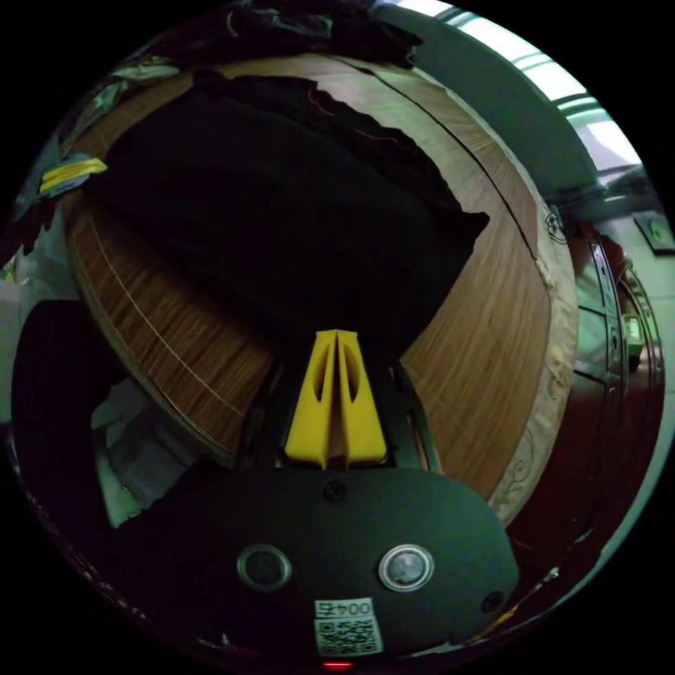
Tell me if the point at <197, 414> is farther away than the point at <465, 431>. Return JSON. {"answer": false}
I need to know which is nearer the camera, the point at <458, 360> or the point at <207, 356>. Return JSON. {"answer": "point at <207, 356>"}
Compared with the point at <254, 267>, is the point at <418, 317> closer to the camera? Return JSON. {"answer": false}
distance from camera to the point at <448, 333> in centimeters? Return JSON. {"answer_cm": 21.5}
Distance between the point at <197, 414> and the point at <448, 333> please
Use centimeters. Return JSON. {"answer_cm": 27.0}
Can you measure the point at <465, 431> to the point at <418, 317> in centimeters? Return JSON. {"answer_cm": 18.9}
how far is the point at <458, 360> from the point at <207, 356> in real life
Use centimeters. Return JSON. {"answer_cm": 27.0}
